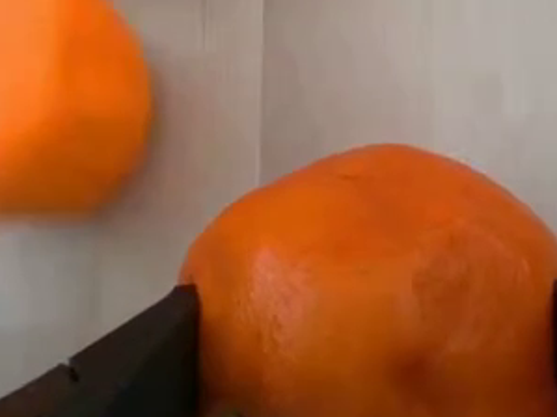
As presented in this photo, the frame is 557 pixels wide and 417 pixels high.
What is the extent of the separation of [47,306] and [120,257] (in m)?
0.026

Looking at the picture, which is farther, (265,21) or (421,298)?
(265,21)

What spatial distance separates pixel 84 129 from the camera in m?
0.137

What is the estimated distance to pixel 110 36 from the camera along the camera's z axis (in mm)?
144

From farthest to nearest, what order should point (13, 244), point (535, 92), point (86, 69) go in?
point (13, 244) → point (535, 92) → point (86, 69)

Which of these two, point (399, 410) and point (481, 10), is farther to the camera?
point (481, 10)

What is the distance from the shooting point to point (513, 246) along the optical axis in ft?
0.303

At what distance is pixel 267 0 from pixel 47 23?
0.223ft

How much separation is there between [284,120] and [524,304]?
0.096 m

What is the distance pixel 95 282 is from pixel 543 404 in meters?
0.127

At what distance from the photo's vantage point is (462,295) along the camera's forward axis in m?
0.087

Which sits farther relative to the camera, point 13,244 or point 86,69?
point 13,244

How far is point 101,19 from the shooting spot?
0.141m

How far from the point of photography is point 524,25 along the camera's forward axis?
159 mm

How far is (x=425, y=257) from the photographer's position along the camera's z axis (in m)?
0.088

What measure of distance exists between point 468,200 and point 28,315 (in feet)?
0.452

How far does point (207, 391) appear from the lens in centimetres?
9.7

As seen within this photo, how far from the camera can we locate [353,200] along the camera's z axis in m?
0.097

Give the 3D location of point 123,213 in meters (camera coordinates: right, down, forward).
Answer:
(-0.044, 0.001, 0.178)

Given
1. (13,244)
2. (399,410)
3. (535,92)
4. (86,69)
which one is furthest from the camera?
(13,244)

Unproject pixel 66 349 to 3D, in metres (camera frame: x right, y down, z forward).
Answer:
(-0.060, 0.040, 0.178)

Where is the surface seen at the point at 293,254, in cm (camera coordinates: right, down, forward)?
(0.2, 0.7, 9.1)
